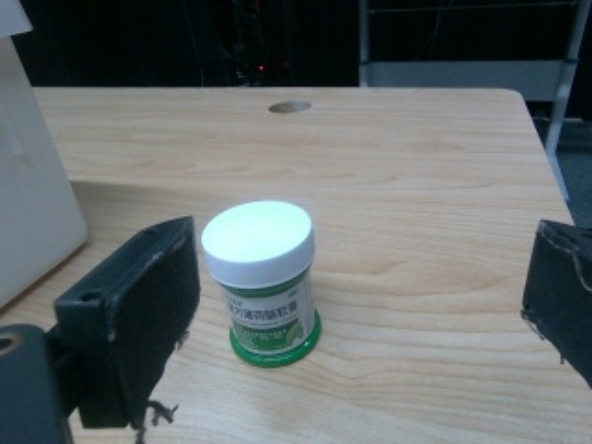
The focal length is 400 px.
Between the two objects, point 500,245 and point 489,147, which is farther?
point 489,147

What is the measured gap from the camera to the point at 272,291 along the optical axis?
142 mm

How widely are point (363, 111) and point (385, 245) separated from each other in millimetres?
241

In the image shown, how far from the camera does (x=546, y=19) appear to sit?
168.3cm

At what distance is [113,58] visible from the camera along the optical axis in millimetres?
1976

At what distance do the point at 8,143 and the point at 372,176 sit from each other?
21.6 cm

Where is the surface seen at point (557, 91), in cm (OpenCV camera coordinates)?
(97.2, -48.5, 142.4)

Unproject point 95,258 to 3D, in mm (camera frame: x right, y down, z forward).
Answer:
(-116, 21, 241)

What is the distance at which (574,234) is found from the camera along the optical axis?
0.079 meters

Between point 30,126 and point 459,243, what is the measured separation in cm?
22.9

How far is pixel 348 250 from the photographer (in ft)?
0.730

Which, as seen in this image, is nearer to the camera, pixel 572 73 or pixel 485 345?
pixel 485 345

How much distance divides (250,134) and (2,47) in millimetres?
228

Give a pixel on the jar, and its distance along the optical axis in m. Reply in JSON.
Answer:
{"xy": [261, 278], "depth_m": 0.137}

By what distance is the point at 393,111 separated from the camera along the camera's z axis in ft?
1.366

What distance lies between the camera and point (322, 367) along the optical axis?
0.521 ft

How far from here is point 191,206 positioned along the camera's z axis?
0.931ft

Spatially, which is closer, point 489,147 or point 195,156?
point 489,147
